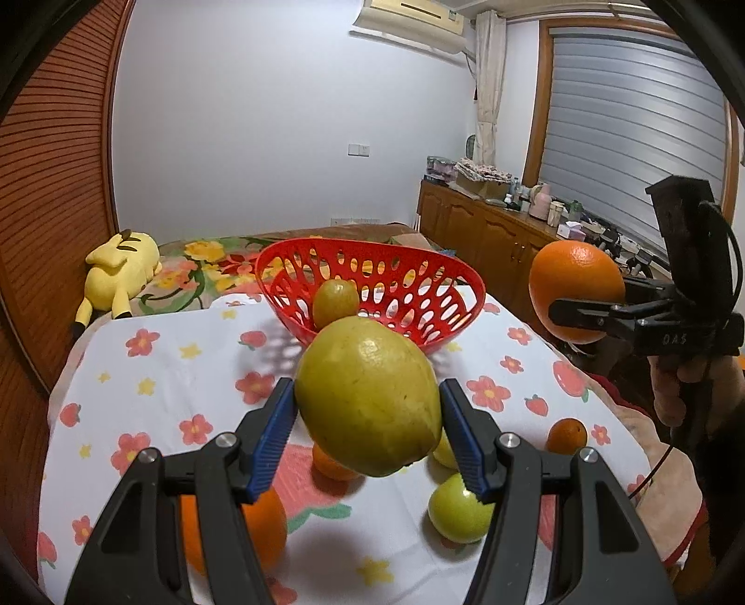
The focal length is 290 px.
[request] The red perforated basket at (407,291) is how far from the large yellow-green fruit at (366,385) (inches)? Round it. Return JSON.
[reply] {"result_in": 12}
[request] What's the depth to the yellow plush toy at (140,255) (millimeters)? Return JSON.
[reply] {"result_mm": 766}
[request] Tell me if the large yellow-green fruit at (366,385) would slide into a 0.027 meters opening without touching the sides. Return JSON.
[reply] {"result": false}
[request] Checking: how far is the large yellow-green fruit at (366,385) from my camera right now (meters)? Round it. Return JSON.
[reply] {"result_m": 0.10}
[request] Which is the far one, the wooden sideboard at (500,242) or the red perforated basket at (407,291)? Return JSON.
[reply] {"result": "wooden sideboard"}
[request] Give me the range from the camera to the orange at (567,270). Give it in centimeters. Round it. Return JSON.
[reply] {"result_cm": 16}
